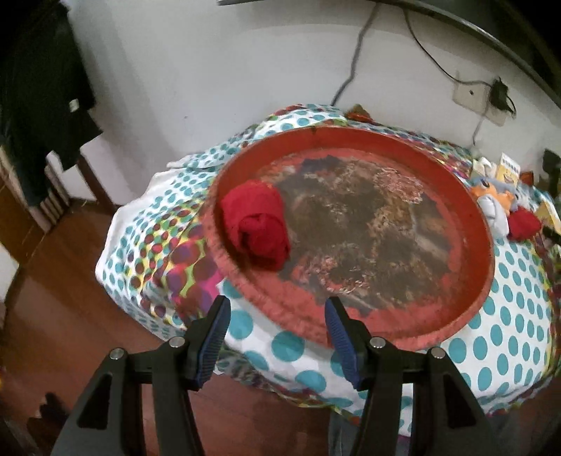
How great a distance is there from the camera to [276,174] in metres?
0.284

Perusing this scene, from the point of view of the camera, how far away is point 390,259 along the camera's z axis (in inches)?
7.37

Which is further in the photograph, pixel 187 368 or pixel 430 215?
pixel 430 215

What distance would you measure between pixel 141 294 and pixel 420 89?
2.341 feet

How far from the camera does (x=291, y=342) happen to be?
14.9 centimetres

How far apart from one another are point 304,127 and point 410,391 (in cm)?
35.3

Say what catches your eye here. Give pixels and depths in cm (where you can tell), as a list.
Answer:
- red tray (486, 246)
- rolled red sock (258, 225): 15.5 cm

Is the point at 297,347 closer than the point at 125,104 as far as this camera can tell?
Yes

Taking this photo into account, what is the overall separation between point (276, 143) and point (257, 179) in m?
0.067

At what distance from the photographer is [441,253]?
18.5cm

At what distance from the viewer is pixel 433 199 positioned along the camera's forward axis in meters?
0.238

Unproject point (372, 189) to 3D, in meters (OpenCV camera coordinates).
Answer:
(0.123, -0.068, 0.254)

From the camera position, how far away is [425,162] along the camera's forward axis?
0.252 m

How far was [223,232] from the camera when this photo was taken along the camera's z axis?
18.2 cm

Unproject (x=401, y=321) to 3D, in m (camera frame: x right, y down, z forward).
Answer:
(0.103, 0.066, 0.148)

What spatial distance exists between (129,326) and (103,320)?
22.1cm

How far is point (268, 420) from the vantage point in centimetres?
55.8
